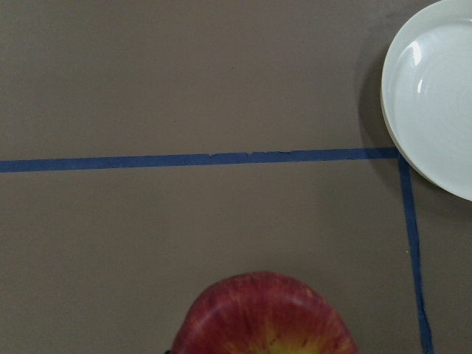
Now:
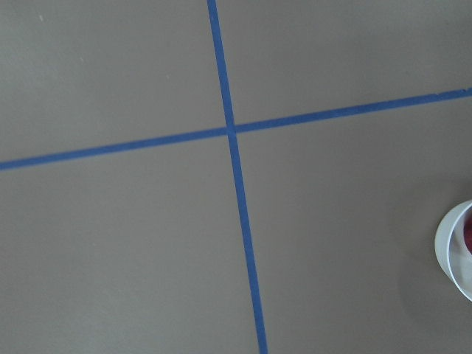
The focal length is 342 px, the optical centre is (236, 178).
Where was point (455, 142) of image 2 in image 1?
[226, 222]
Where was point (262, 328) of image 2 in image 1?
out of view
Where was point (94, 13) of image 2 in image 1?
out of view
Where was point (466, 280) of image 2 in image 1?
out of view
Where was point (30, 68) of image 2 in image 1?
out of view
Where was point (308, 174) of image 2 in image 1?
[18, 244]
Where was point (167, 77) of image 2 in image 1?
out of view
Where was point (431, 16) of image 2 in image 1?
[213, 57]
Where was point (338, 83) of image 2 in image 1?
[81, 125]
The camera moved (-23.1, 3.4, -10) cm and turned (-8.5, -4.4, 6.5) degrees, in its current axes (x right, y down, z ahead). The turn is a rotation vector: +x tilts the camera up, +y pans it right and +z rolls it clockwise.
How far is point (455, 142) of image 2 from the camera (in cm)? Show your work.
Match in image 1: (226, 222)
Lens distortion: small
Without the rotation = (226, 222) rotated by (8.5, 4.4, -6.5) degrees = (254, 170)
Disparity in x = 254 − 455 = -201 px
Pixels from centre = 254 − 236 = 18 px
Depth = (focal length × move right − pixels from centre × move ahead) ÷ disparity = (342 × (-23.1) − 18 × (-10)) ÷ (-201) = (-7900.2 − (-180)) ÷ (-201) = -7720.2 ÷ (-201) = 38.4 cm
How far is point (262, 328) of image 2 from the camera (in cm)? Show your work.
Match in image 1: out of view, so can't triangulate
Depth by eye ≈ 39.6 cm
